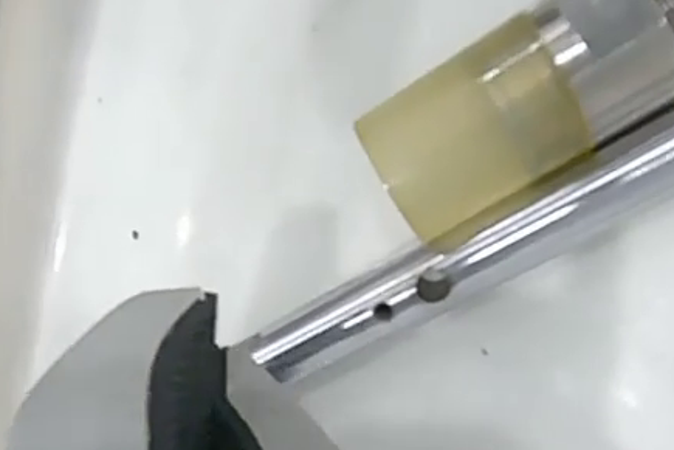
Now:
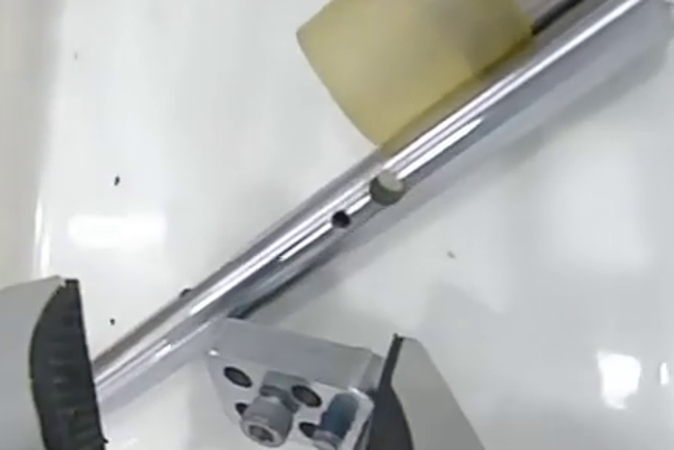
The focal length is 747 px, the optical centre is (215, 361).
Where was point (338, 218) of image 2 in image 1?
[379, 308]
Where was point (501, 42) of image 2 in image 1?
[563, 155]
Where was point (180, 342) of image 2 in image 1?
hidden
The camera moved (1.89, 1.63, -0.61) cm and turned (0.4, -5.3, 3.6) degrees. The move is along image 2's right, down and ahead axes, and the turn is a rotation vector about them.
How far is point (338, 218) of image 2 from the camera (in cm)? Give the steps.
In image 1: (379, 308)
Lens distortion: small
With the camera's turn undone = (379, 308) rotated by (-0.4, 5.3, -3.6) degrees = (449, 299)
Shift in x = 449 − 338 = 111 px
Pixels from centre = 449 − 215 = 234 px
Depth = (focal length × move right − pixels from centre × move ahead) / shift = (747 × 1.89 − 234 × (-0.61)) / 111 = (1411.83 − (-142.74)) / 111 = 1554.57 / 111 = 14.0 cm
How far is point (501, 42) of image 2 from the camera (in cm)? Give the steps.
In image 1: (563, 155)
Lens distortion: small
With the camera's turn undone = (563, 155) rotated by (-0.4, 5.3, -3.6) degrees = (636, 126)
Shift in x = 636 − 501 = 135 px
Pixels from centre = 636 − 215 = 421 px
Depth = (focal length × move right − pixels from centre × move ahead) / shift = (747 × 1.89 − 421 × (-0.61)) / 135 = (1411.83 − (-256.81)) / 135 = 1668.64 / 135 = 12.4 cm
